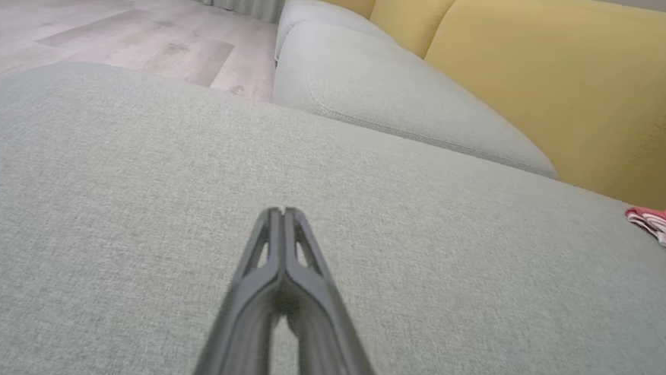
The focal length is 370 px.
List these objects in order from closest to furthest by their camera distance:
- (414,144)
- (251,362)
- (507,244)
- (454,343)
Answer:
1. (251,362)
2. (454,343)
3. (507,244)
4. (414,144)

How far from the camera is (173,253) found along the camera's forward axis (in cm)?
20.1

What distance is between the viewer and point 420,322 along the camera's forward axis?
22.5cm

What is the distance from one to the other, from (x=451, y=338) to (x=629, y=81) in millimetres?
790

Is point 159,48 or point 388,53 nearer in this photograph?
point 388,53

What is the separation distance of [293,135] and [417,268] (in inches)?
7.46

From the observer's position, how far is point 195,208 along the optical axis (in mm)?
235

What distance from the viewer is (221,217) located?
237 millimetres

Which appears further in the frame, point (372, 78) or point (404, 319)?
point (372, 78)

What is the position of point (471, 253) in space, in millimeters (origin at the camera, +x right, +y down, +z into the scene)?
(104, 50, 297)

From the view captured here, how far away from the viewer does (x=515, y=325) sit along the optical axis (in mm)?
250

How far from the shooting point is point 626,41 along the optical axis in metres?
0.804

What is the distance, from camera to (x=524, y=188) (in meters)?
0.463

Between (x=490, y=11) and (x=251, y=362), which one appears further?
(x=490, y=11)

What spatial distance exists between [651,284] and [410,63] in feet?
3.202

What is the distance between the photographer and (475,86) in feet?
4.142

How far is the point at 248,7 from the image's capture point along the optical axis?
3.447m

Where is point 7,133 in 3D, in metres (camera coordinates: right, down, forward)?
(-0.242, -0.041, 0.242)

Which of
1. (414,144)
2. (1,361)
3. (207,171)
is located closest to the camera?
(1,361)

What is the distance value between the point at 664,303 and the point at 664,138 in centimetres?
52.0

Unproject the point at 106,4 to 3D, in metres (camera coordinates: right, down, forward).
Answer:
(-1.462, -1.194, 2.216)

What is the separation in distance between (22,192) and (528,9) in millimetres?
1299

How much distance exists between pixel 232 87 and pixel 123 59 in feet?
1.563
